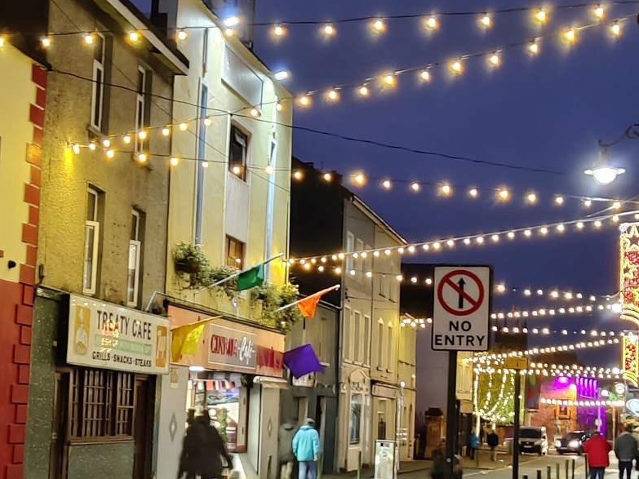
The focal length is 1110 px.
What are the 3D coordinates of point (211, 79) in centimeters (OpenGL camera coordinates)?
(-239, 355, -2458)

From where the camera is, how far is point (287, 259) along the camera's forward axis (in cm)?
3007

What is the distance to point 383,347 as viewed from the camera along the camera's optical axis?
145ft

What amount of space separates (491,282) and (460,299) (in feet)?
1.11

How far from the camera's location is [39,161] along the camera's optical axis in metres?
17.0

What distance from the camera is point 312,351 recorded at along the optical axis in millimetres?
29686

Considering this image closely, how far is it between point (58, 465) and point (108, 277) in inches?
137

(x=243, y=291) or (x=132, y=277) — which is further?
(x=243, y=291)

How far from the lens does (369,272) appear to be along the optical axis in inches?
1523

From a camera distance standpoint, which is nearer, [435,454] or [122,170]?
[435,454]

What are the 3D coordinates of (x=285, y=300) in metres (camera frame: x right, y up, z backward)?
(-0.90, -1.60, -28.95)

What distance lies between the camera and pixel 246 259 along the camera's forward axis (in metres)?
27.2

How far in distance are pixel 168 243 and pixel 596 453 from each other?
11909 millimetres

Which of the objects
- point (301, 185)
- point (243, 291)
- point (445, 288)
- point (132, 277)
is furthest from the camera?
point (301, 185)

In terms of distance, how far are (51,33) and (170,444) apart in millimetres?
8879

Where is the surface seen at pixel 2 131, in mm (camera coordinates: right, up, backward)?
(-4589, 1557, -15962)

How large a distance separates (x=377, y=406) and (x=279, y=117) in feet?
54.4

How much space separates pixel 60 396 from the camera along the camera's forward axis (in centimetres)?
1801

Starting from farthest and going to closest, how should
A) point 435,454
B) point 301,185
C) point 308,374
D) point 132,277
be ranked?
1. point 301,185
2. point 308,374
3. point 132,277
4. point 435,454

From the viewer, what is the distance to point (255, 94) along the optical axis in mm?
27627

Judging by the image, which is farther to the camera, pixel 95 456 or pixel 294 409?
pixel 294 409

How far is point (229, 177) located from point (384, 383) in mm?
19331

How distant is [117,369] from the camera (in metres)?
19.3
